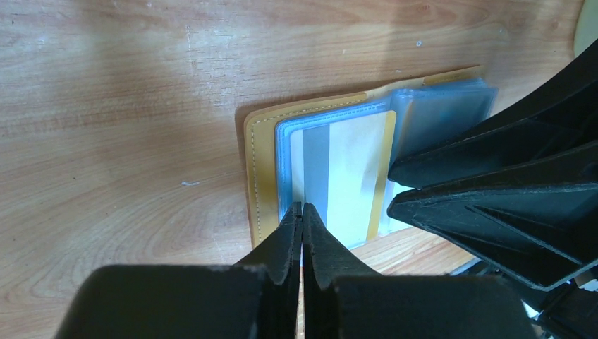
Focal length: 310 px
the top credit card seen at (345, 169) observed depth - 15.4 centimeters
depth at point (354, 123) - 14.3 centimeters
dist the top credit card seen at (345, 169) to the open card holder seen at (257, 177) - 4.5 centimeters
